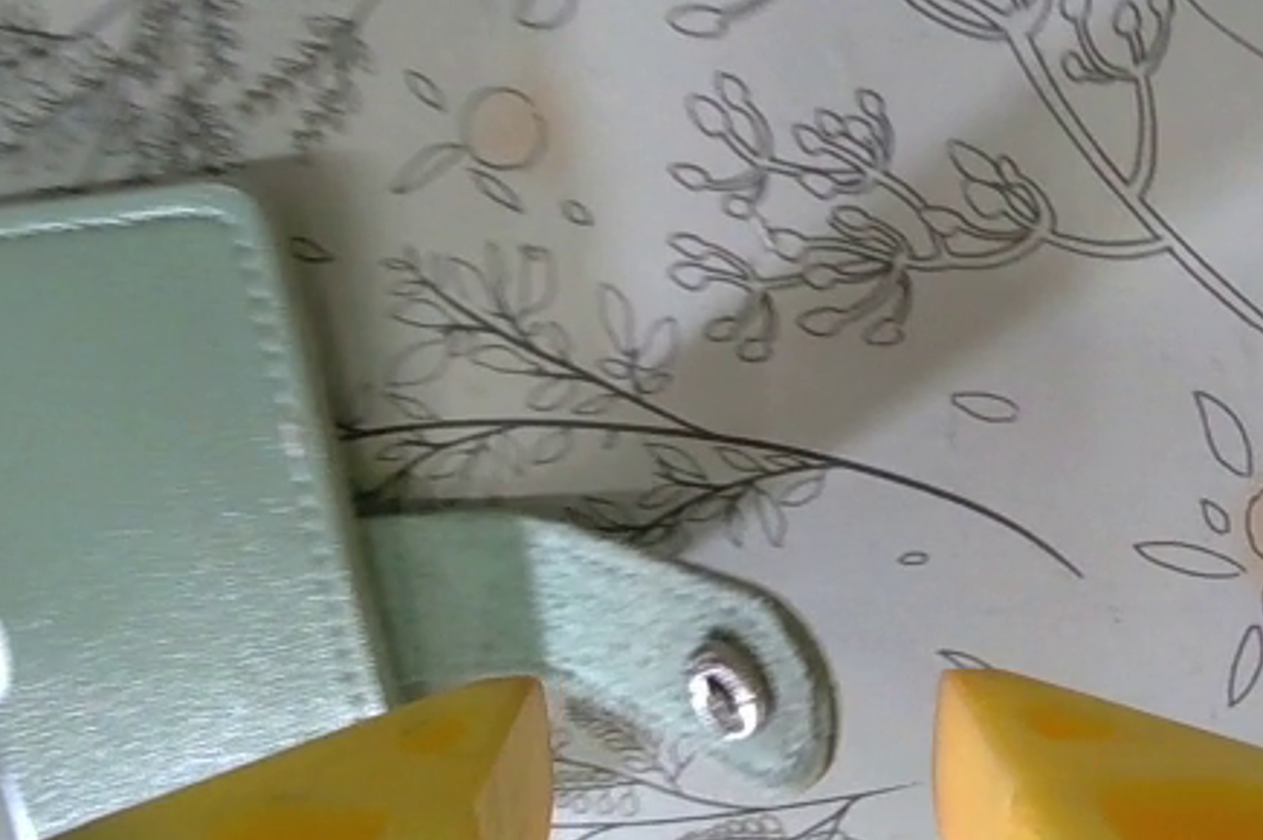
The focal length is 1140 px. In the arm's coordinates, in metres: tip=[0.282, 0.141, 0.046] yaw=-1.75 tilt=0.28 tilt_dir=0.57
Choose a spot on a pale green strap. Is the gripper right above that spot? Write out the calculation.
Pale green strap: at (485, 589)
Spot straight below the gripper: (799, 539)
Gap right in the image ≈ -0.038 m
Gap up in the image ≈ -0.010 m
Image right, in the arm's axes = (cos(yaw), sin(yaw)) = (cos(-1.75), sin(-1.75)) = (-0.178, -0.984)
Image up, in the arm's axes = (-sin(yaw), cos(yaw)) = (0.984, -0.178)
Move = gap right × image right + gap up × image up = -0.038 × (-0.178, -0.984) + (-0.010) × (0.984, -0.178) = (-0.003, 0.039) m
Goal = tip + move = (0.282, 0.141) + (-0.003, 0.039) = (0.279, 0.180) m
Length of the move = √((-0.003)² + 0.039²) = 0.039 m
Lined up (within 0.02 m)? 0.039 ≥ 0.02, so no
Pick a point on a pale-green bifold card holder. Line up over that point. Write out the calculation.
Pale-green bifold card holder: at (99, 401)
Spot straight below the gripper: (799, 539)
Gap right in the image ≈ -0.077 m
Gap up in the image ≈ 0.017 m
Image right, in the arm's axes = (cos(yaw), sin(yaw)) = (cos(-1.75), sin(-1.75)) = (-0.178, -0.984)
Image up, in the arm's axes = (-sin(yaw), cos(yaw)) = (0.984, -0.178)
Move = gap right × image right + gap up × image up = -0.077 × (-0.178, -0.984) + 0.017 × (0.984, -0.178) = (0.030, 0.073) m
Goal = tip + move = (0.282, 0.141) + (0.030, 0.073) = (0.312, 0.214) m
Length of the move = √(0.030² + 0.073²) = 0.079 m
Lined up before the move (within 0.02 m)? 0.079 ≥ 0.02, so no
